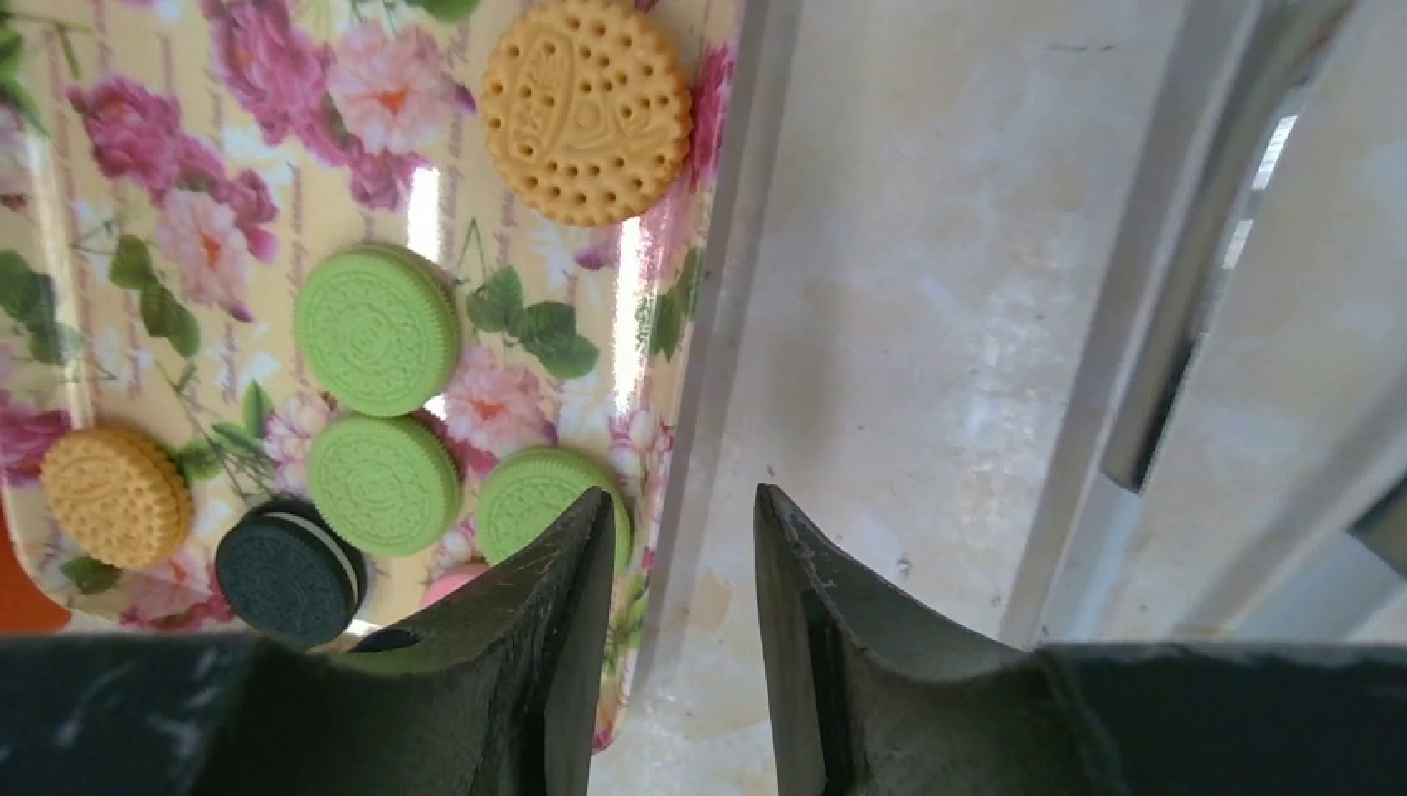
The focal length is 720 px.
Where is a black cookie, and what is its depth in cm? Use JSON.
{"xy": [291, 572], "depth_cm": 21.5}
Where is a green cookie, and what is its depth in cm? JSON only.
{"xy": [374, 314], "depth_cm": 18.5}
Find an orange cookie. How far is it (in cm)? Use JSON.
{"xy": [583, 100], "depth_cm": 15.6}
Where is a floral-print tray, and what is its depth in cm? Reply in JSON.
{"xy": [241, 133], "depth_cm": 18.5}
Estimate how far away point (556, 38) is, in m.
0.153
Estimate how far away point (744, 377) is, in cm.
18.5
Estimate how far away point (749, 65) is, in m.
0.160
